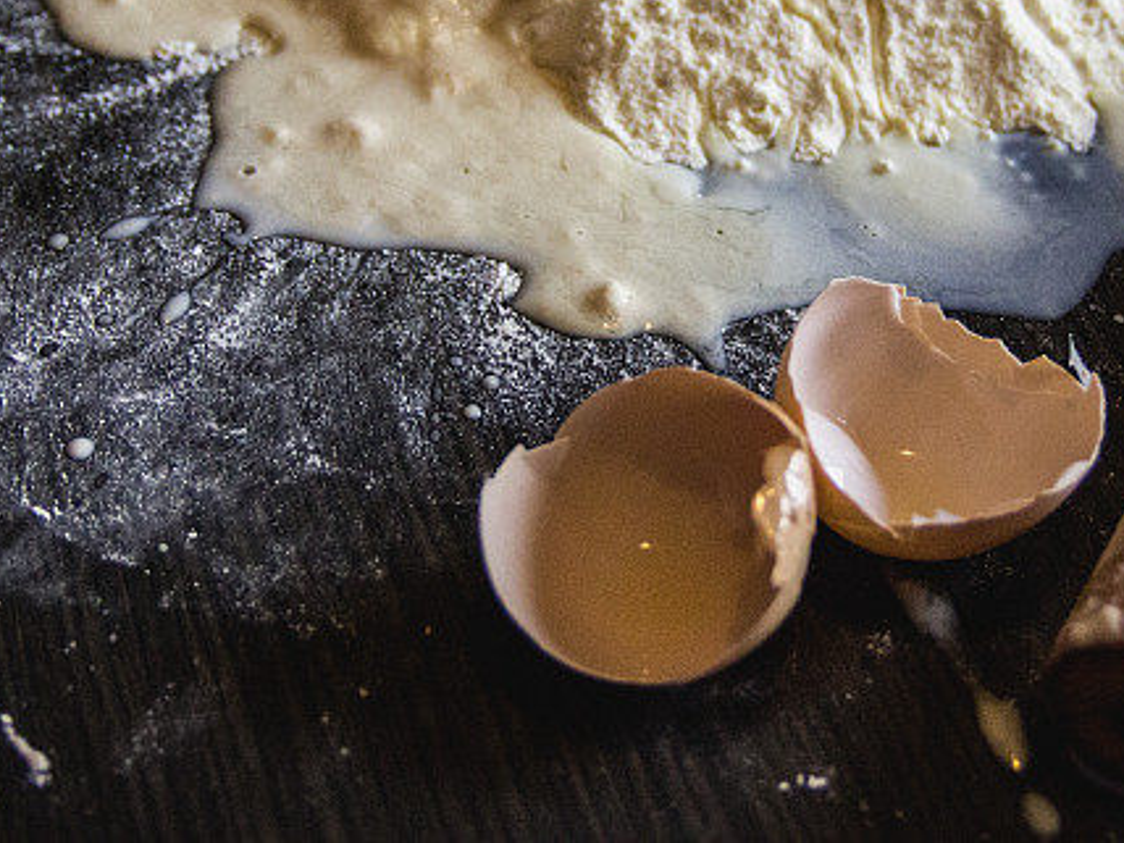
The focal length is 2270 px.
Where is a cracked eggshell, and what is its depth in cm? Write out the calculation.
Position in the image: (652, 529)
Endpoints: (502, 602), (804, 453)
Span in pixels = √((804 − 502)² + (602 − 453)²) = 337 px
Physical span ≈ 4.5 cm
Depth = focal length × physical span / span in pixels = 2270 × 4.5 / 337 = 30.3 cm
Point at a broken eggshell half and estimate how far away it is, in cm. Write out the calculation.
Position in the image: (930, 424)
Endpoints: (783, 353), (1070, 492)
Span in pixels = √((1070 − 783)² + (492 − 353)²) = 319 px
Physical span ≈ 4.4 cm
Depth = focal length × physical span / span in pixels = 2270 × 4.4 / 319 = 31.3 cm
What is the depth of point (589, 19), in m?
0.36
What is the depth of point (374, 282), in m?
0.35
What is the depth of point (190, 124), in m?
0.37
